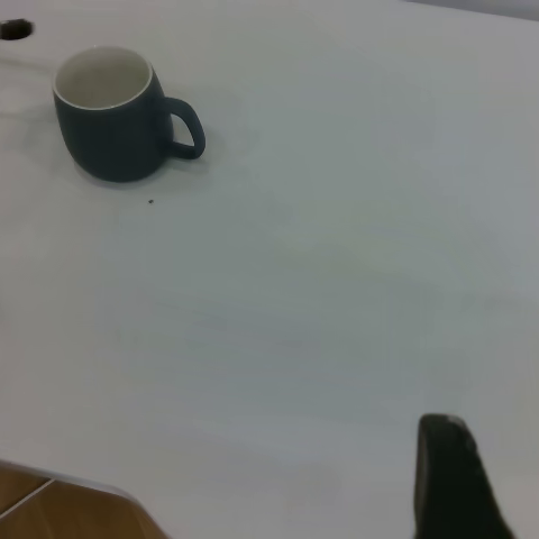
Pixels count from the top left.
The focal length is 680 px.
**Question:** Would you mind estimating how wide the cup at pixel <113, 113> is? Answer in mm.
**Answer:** 94 millimetres

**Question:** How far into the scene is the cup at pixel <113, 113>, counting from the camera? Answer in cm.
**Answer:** 53.2 centimetres

